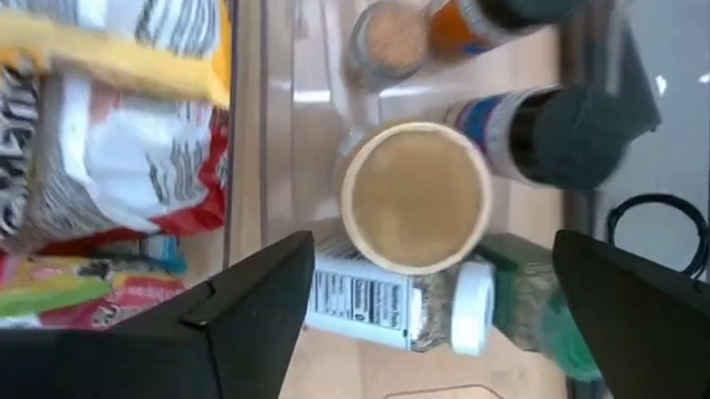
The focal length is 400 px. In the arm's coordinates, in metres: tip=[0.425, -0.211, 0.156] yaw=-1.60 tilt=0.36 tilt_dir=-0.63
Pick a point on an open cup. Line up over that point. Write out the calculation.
Open cup: at (414, 197)
Spot straight below the gripper: (397, 220)
Offset right in the picture ≈ 0.007 m
Offset up in the picture ≈ 0.008 m
Picture right, in the arm's axes = (cos(yaw), sin(yaw)) = (cos(-1.60), sin(-1.60)) = (-0.029, -1.000)
Picture up, in the arm's axes = (-sin(yaw), cos(yaw)) = (1.000, -0.029)
Move = offset right * picture right + offset up * picture up = 0.007 * (-0.029, -1.000) + 0.008 * (1.000, -0.029) = (0.008, -0.007) m
New position = tip + move = (0.425, -0.211) + (0.008, -0.007) = (0.433, -0.218) m
Length of the move = sqrt(0.008^2 + (-0.007)^2) = 0.011 m
Lined up already (within 0.02 m)? 0.011 < 0.02, so yes
